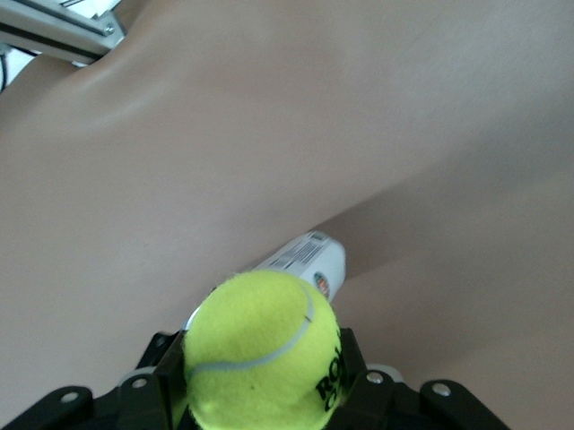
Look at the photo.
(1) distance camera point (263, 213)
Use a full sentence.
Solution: Relative to the camera, point (263, 213) sits at a depth of 421 millimeters.
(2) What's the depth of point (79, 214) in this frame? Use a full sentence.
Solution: From the viewpoint of this photo, point (79, 214) is 483 millimeters away.
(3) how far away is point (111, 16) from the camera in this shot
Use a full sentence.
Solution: In this image, the depth of point (111, 16) is roughly 413 millimeters.
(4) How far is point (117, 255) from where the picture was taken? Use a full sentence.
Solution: The scene depth at point (117, 255) is 482 millimeters.
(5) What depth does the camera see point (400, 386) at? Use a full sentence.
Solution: The range from the camera to point (400, 386) is 114 millimeters.
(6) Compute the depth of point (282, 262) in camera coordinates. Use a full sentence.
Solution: Point (282, 262) sits 330 millimeters from the camera.
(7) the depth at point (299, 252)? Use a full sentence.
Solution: The range from the camera to point (299, 252) is 349 millimeters.
